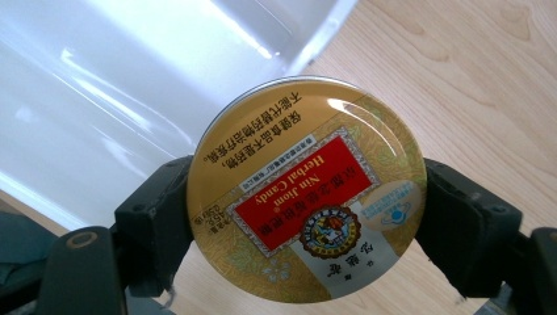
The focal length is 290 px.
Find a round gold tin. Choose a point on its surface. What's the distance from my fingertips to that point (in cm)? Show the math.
Where the fingertips would meet: pixel (300, 173), depth ~ 11.2 cm
Round gold tin: pixel (306, 187), depth ~ 7.8 cm
Ahead = object depth - fingertip depth = 7.8 - 11.2 = -3.4 cm
Right of the fingertips ~ -0.1 cm
Down from the fingertips ~ 0.2 cm
Total distance = sqrt(ahead**2 + right**2 + down**2) = sqrt((-3.4)**2 + (-0.1)**2 + 0.2**2) = 3.4 cm
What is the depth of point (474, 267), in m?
0.069
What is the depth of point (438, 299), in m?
0.297
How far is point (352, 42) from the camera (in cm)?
24.4
